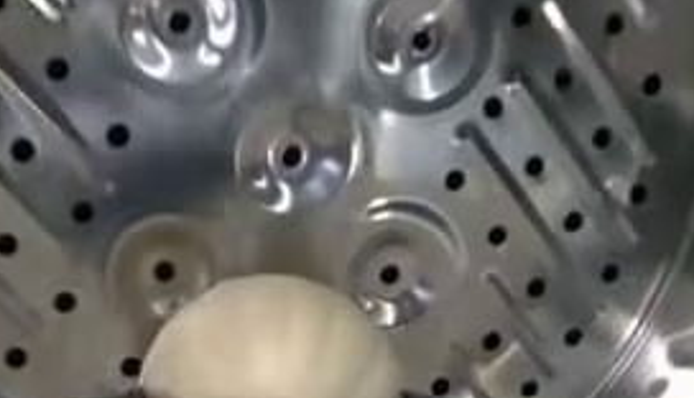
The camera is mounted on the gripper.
The camera sees pixel x=236, y=230 at a depth of 26.9 cm.
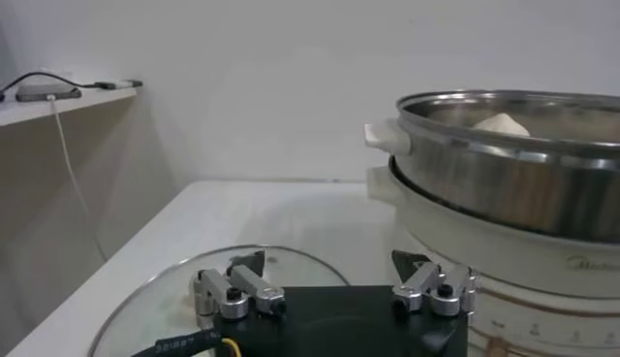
The camera sees the steamer near x=522, y=184 at a depth of 23.1 cm.
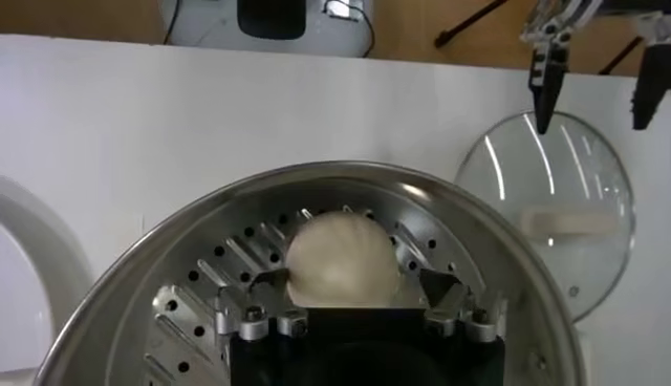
The camera sees pixel x=373, y=133 at a depth of 40.5 cm.
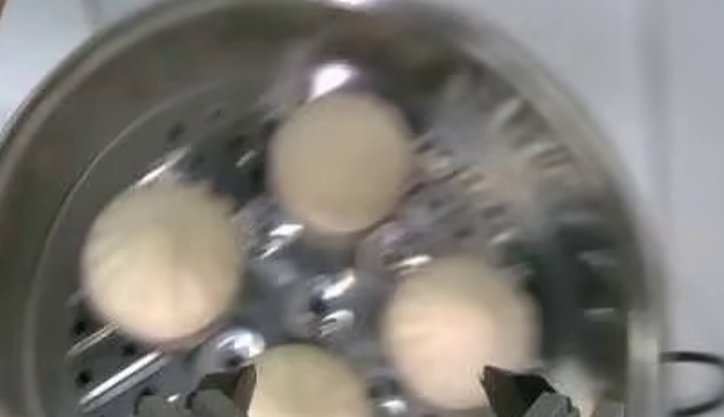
The camera sees pixel x=683, y=164 at a depth of 55.6 cm.
